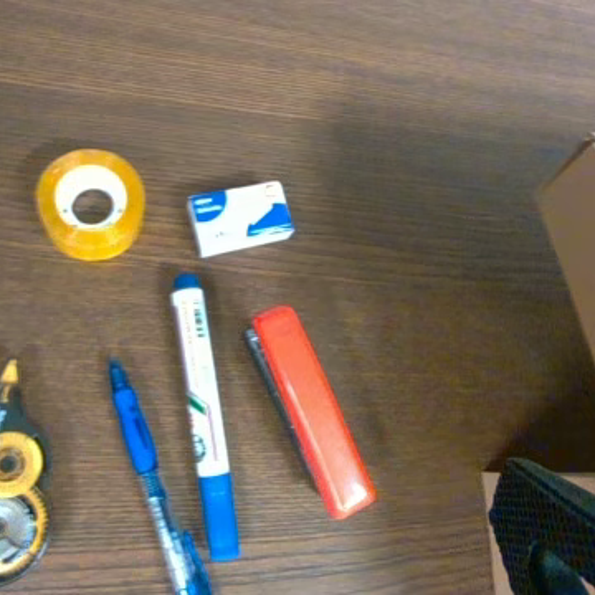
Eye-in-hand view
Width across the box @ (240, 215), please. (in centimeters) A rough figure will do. About 3 centimeters
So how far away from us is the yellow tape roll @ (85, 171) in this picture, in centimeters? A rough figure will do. About 28 centimeters
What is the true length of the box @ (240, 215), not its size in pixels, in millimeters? About 52 millimeters
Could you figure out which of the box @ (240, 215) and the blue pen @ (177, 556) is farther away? The box
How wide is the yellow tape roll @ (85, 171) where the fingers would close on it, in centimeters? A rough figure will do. About 5 centimeters
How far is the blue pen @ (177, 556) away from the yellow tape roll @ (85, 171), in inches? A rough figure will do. About 8 inches
